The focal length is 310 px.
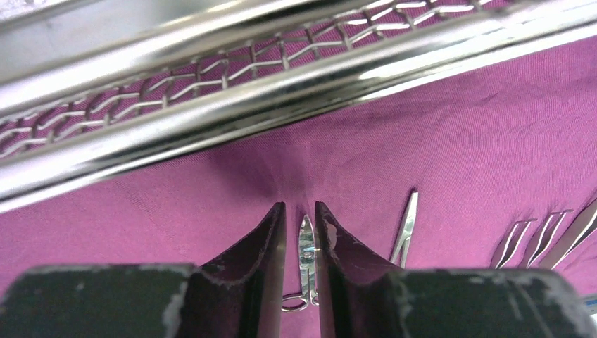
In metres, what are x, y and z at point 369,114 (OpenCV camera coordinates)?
(0.027, -0.023, 0.125)

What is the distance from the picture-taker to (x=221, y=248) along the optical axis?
0.576 ft

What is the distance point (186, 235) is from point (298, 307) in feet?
0.433

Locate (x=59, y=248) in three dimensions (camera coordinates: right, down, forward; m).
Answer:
(-0.125, 0.040, 0.154)

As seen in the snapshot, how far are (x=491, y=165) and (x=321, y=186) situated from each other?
0.091m

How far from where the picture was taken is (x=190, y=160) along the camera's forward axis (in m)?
0.127

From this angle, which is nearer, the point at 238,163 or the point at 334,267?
the point at 334,267

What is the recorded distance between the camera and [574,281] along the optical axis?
31.0cm

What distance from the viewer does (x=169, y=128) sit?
0.040 metres

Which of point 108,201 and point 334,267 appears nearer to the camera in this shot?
point 334,267

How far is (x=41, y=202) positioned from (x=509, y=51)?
6.68 inches

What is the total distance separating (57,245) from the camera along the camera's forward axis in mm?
151

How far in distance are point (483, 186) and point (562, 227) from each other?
10.6 centimetres

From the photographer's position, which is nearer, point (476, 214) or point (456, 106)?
point (456, 106)

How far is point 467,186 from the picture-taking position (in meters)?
0.170

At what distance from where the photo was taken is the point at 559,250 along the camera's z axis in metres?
0.241

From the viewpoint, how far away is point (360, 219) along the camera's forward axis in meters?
0.177
